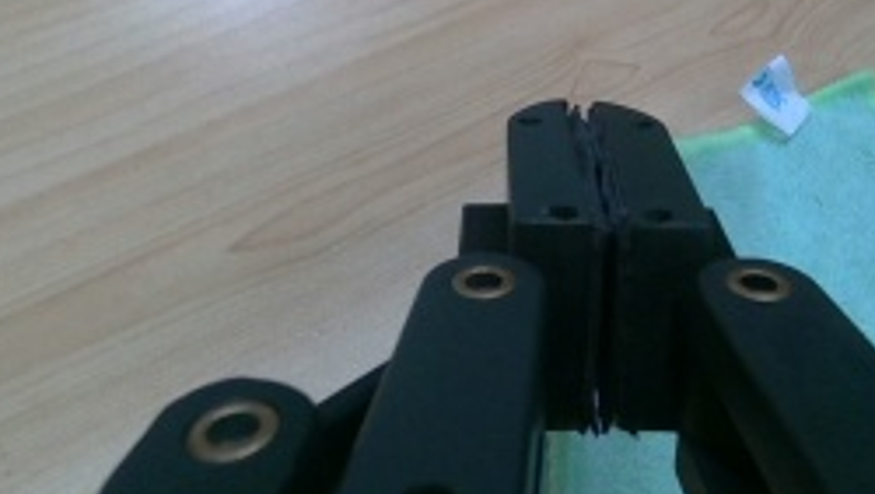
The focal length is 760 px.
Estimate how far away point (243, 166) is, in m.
0.239
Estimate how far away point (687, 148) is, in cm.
26.7
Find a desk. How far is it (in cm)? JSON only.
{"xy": [134, 75], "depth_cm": 25.4}
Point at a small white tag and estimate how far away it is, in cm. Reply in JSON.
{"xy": [775, 92], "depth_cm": 28.7}
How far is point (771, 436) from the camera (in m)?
0.061
